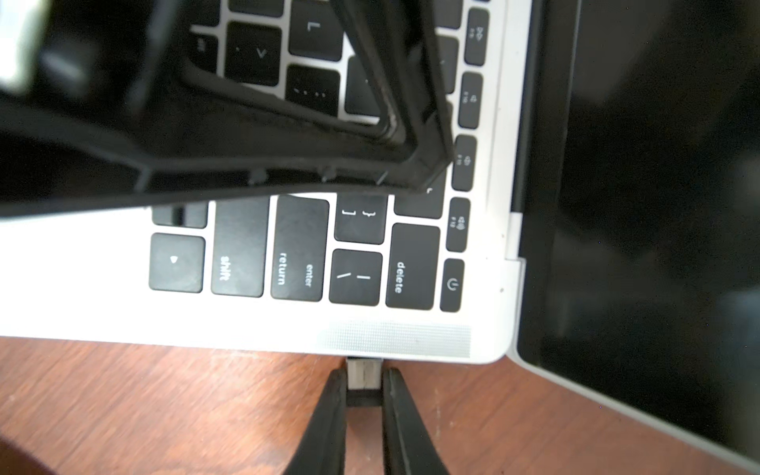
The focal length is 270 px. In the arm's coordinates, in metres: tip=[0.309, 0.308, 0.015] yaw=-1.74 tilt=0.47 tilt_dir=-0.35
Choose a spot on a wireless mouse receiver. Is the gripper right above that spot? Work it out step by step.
Wireless mouse receiver: at (364, 370)
Going straight down, the gripper lands at: (373, 387)
Gap right in the picture ~ -0.003 m
Gap up in the picture ~ 0.007 m
Picture right, in the arm's axes = (cos(yaw), sin(yaw)) = (cos(-1.74), sin(-1.74)) = (-0.168, -0.986)
Picture up, in the arm's axes = (-sin(yaw), cos(yaw)) = (0.986, -0.168)
Move = gap right * picture right + gap up * picture up = -0.003 * (-0.168, -0.986) + 0.007 * (0.986, -0.168) = (0.007, 0.002) m
Target = tip + move = (0.309, 0.308) + (0.007, 0.002) = (0.316, 0.310) m
Distance to move = sqrt(0.007**2 + 0.002**2) = 0.007 m
Lined up (within 0.02 m)? 0.007 < 0.02, so yes
